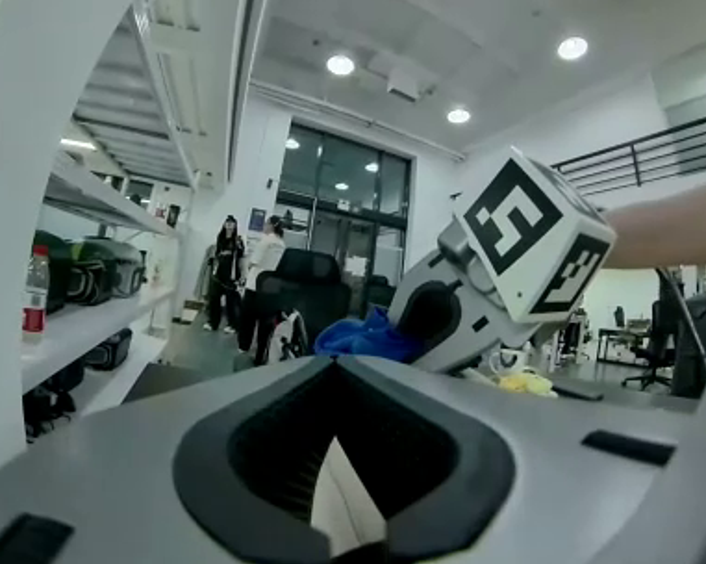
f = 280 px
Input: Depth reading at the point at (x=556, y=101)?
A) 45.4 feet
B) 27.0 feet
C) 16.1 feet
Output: C)
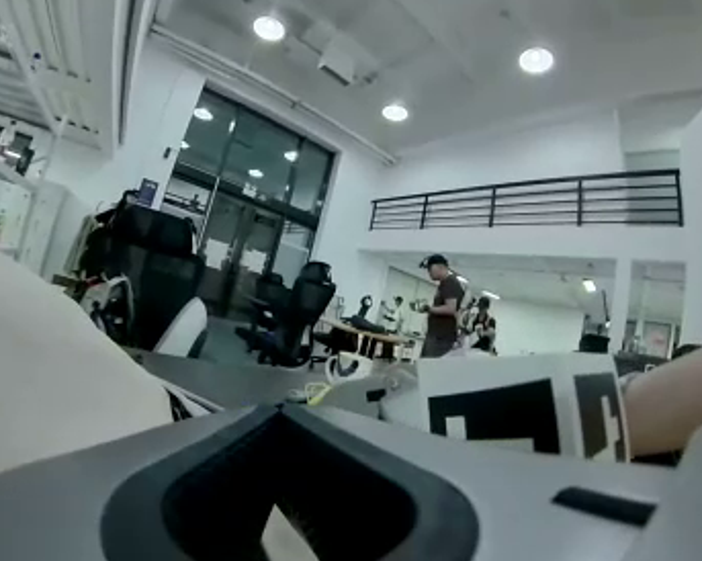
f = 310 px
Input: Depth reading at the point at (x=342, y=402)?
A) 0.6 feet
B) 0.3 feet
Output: A)
